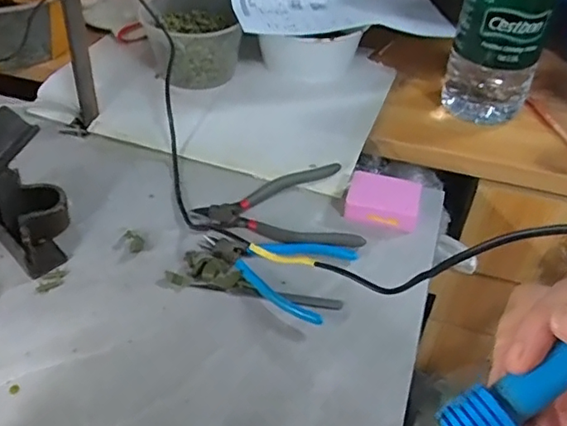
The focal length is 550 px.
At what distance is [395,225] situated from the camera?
57.5cm

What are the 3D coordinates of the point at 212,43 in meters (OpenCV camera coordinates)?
(-0.093, -0.221, 0.724)

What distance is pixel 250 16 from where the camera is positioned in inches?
28.84

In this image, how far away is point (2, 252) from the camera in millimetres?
553

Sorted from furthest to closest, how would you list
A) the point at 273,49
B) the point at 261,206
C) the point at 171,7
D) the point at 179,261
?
the point at 171,7 > the point at 273,49 > the point at 261,206 > the point at 179,261

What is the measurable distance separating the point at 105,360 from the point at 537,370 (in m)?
0.35

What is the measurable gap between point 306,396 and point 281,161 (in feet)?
1.03

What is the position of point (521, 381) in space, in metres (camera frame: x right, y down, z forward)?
(0.095, 0.068, 0.223)

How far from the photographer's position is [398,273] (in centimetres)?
57.9

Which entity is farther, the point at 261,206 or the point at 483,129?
the point at 483,129

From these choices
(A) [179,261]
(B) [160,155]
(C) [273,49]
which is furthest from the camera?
(C) [273,49]

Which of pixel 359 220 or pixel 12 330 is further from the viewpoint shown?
pixel 359 220

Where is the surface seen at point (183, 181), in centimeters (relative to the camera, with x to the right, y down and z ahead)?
(-11.5, -3.6, 63.6)

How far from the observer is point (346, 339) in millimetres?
481

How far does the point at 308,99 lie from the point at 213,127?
14.9 centimetres

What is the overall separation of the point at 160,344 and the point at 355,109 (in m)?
0.45

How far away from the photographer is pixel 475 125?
2.368ft

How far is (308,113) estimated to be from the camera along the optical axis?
76.6 cm

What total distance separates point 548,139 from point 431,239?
24.9cm

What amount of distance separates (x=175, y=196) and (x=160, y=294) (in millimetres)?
141

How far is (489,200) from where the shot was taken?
2.293ft

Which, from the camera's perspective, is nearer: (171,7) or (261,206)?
(261,206)

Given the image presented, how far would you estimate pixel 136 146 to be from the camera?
27.43 inches
